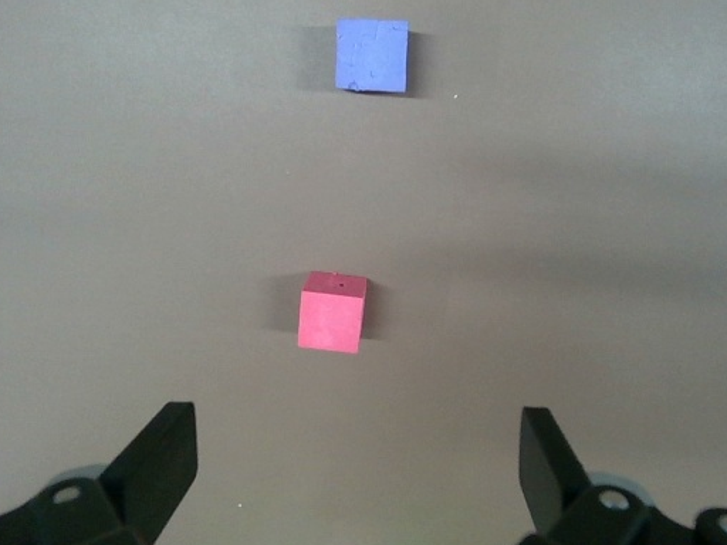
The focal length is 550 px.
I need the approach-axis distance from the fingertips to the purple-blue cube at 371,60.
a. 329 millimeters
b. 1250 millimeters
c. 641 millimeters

a

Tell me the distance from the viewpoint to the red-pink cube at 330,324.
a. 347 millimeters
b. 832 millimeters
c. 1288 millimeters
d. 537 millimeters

d

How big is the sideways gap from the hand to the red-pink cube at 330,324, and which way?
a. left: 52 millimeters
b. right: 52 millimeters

a

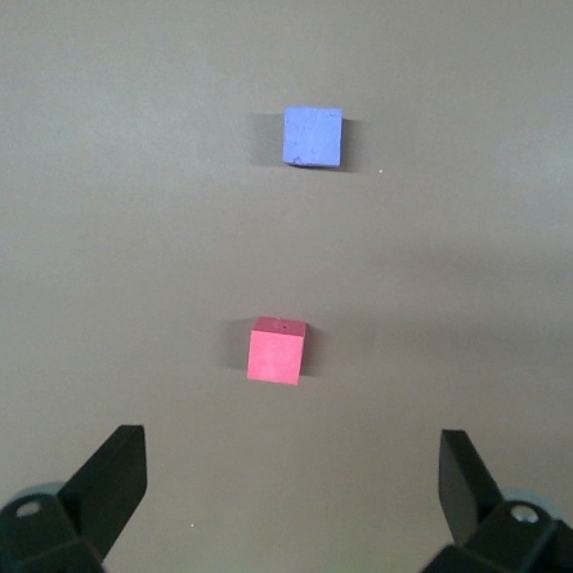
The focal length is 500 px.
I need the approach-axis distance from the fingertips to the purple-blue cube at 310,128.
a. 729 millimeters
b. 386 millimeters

b

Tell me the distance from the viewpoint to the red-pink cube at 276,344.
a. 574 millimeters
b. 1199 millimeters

a

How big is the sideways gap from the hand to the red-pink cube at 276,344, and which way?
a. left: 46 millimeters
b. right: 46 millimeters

a

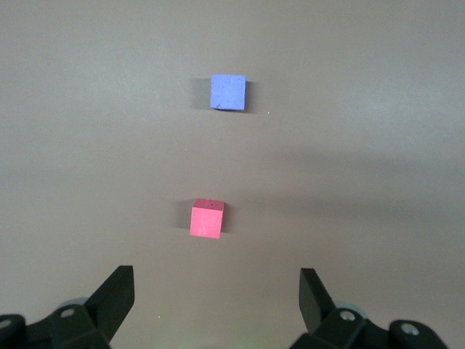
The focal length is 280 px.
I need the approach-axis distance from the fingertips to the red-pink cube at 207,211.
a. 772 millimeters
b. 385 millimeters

b

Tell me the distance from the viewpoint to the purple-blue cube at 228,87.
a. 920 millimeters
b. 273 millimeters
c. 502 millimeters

c

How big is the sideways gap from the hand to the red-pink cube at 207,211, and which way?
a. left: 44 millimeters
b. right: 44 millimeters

a

